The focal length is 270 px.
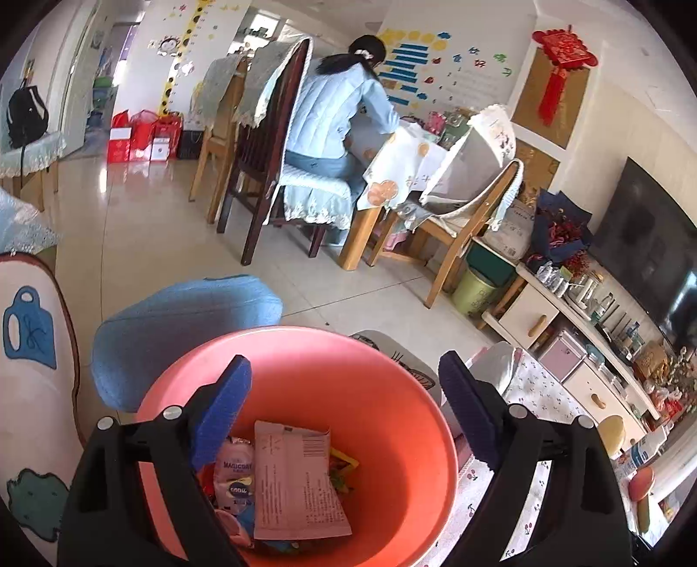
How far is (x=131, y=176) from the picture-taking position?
1.50m

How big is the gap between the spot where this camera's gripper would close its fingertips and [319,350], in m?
0.11

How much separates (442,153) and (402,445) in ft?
3.92

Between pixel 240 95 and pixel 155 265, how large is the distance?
2.745 ft

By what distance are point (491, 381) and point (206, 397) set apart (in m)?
0.37

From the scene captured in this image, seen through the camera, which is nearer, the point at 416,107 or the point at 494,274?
the point at 494,274

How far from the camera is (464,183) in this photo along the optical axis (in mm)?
1145

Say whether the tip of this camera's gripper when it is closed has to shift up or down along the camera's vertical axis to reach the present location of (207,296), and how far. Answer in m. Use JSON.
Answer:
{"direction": "up", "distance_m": 0.022}

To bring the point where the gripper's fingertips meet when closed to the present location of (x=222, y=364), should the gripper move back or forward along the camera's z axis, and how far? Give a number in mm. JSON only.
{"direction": "forward", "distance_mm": 56}

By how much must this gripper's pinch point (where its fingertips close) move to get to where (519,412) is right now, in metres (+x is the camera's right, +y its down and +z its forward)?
(0.055, 0.005, -0.067)

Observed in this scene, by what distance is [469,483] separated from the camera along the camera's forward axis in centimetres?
18.7

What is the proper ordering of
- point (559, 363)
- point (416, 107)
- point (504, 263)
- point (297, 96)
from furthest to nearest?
point (416, 107), point (504, 263), point (559, 363), point (297, 96)

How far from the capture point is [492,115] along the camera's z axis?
896 millimetres

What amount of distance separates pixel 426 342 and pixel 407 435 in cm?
101.1

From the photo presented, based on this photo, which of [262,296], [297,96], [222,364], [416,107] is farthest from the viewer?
[416,107]

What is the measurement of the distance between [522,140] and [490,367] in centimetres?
163.7

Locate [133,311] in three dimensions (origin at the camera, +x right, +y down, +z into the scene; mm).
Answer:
(-203, 26, 197)

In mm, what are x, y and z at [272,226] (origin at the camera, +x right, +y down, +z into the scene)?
(-421, -343, 1511)

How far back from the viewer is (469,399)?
0.08 meters

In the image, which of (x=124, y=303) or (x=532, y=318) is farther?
(x=532, y=318)

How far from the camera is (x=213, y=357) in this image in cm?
17.6

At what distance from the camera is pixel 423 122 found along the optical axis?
1.33m

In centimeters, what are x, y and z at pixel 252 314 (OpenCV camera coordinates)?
(-11.3, 3.6, 31.3)

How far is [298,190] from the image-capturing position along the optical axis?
40.03 inches

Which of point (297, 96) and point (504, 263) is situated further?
point (504, 263)

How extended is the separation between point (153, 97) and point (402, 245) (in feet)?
9.34

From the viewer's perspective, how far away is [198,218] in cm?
131.8
